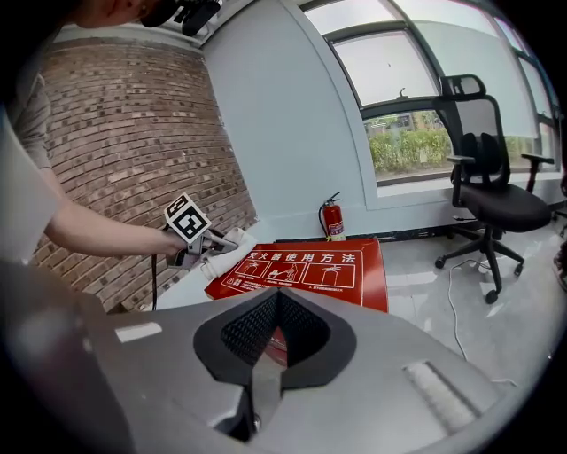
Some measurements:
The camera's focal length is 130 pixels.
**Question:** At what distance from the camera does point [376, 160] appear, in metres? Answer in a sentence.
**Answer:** Point [376, 160] has a depth from the camera of 0.999 m.

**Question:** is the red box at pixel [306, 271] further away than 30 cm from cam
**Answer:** no

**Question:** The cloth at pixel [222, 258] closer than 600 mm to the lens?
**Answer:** yes

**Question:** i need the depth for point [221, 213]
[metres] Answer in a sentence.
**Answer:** The camera is separated from point [221, 213] by 1.072 m.

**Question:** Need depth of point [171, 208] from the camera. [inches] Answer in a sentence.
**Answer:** From where the picture was taken, point [171, 208] is about 9.3 in away.

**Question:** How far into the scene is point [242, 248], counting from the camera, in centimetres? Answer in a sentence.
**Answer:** In camera coordinates, point [242, 248] has a depth of 34.9 cm.

